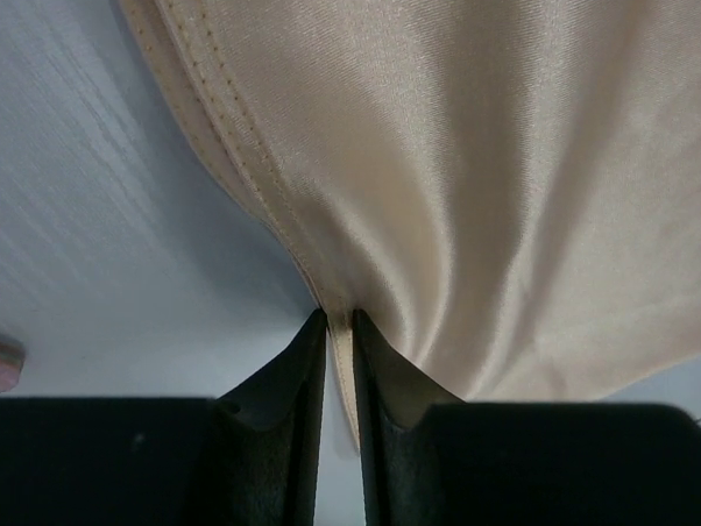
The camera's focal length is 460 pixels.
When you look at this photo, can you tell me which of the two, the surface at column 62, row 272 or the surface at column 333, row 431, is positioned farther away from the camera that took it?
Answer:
The surface at column 333, row 431.
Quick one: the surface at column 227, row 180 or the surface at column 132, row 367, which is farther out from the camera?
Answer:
The surface at column 132, row 367.
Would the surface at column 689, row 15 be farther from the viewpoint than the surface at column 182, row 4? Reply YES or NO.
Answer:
YES.
